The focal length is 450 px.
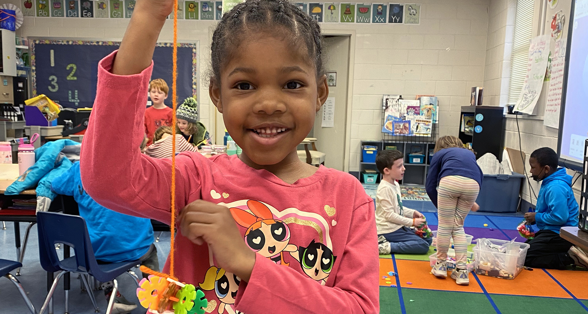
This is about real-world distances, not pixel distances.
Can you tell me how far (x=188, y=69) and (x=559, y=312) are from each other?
6.13 m

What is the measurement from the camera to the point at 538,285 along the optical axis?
315 cm

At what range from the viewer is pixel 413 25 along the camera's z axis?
704cm

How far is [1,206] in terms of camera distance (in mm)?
2764

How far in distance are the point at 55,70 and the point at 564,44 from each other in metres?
7.12

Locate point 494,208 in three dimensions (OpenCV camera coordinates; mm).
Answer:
(2408, 617, 5363)

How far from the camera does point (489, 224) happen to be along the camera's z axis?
4754 millimetres

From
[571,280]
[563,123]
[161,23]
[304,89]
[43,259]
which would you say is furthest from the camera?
[563,123]

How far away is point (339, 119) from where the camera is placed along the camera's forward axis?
7.54m

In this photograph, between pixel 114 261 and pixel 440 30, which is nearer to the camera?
pixel 114 261

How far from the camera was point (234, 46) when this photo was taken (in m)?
0.72

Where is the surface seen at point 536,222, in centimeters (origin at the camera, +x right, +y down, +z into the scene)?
(207, 56, 383)

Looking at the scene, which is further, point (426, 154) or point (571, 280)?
point (426, 154)

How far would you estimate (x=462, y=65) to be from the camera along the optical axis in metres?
7.05

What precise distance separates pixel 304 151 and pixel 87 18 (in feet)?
13.7

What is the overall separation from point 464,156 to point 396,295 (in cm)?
114

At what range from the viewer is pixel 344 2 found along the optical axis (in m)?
7.11

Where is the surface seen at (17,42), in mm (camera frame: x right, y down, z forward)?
(-4393, -1831, 7117)

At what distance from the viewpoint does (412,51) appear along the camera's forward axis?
7.08 metres

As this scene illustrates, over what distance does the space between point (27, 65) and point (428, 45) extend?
6462 millimetres

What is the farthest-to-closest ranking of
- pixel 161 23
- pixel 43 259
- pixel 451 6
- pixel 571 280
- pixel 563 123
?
pixel 451 6, pixel 563 123, pixel 571 280, pixel 43 259, pixel 161 23

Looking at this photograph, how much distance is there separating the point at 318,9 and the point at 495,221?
4227 mm

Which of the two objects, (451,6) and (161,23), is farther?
(451,6)
